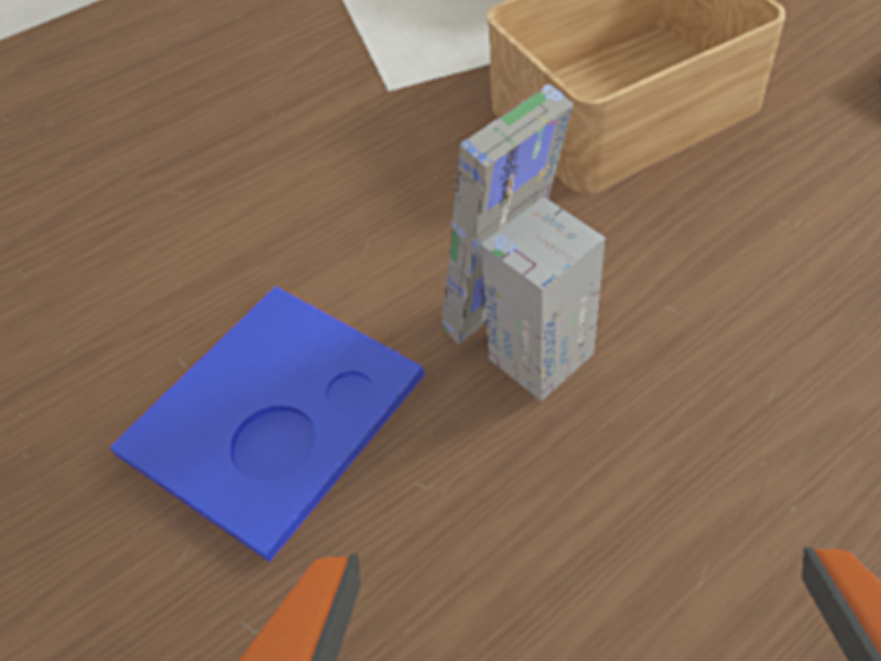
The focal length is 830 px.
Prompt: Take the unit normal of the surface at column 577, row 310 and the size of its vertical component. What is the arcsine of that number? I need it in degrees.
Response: 0

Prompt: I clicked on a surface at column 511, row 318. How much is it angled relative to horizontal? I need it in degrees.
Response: 90

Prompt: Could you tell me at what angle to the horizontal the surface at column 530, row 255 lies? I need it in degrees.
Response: 0

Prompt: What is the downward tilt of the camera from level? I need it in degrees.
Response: 53

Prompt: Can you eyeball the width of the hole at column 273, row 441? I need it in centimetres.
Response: 4.7

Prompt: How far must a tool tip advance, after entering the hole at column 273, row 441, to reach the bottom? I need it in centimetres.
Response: 0.6

